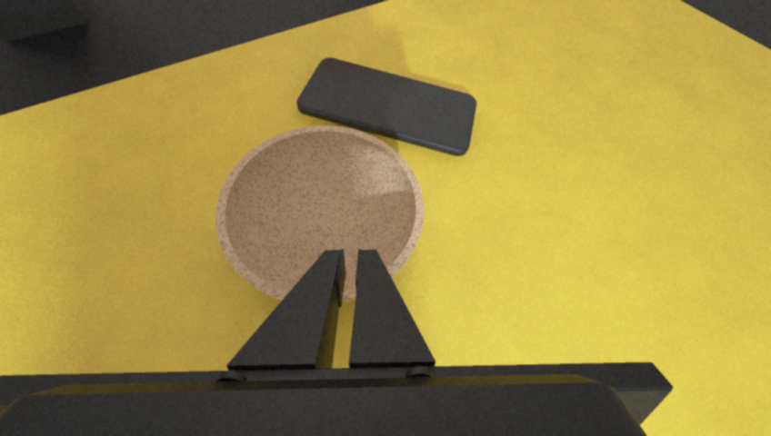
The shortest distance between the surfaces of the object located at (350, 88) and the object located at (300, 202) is 0.035 m.
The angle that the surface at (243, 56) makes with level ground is 0°.
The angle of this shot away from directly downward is 28°.
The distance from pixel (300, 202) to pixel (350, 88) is 0.112 m.
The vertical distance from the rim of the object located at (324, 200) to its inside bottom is 0.029 m.
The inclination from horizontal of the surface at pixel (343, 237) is 0°.
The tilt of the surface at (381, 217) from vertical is 64°.
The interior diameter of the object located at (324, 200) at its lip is 0.103 m.
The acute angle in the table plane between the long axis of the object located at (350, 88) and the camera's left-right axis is 15°.
